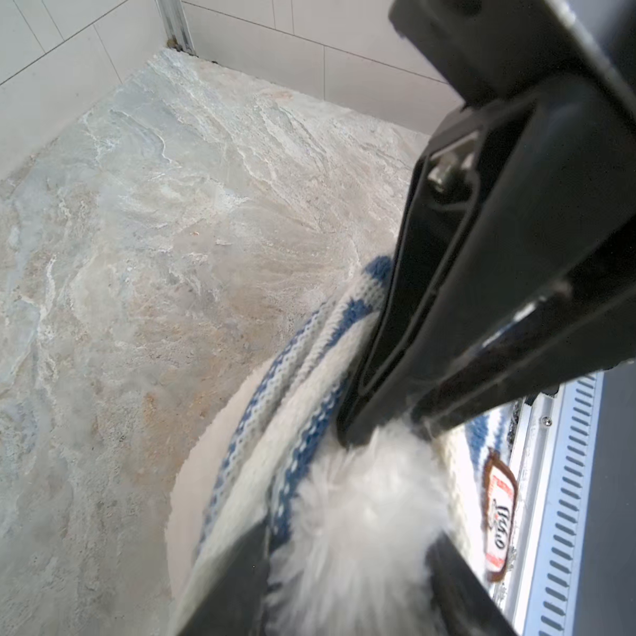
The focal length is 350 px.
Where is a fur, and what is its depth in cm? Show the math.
Position in the image: (350, 575)
Edges: (291, 528), (447, 528)
Size in pixels = 447 - 291 = 156 px
True size: about 3.7 cm
Depth = focal length * true size / size in pixels = 350 * 3.7 / 156 = 8.3 cm
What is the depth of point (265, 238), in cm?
49.5
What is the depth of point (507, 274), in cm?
6.0
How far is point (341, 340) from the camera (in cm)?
10.1
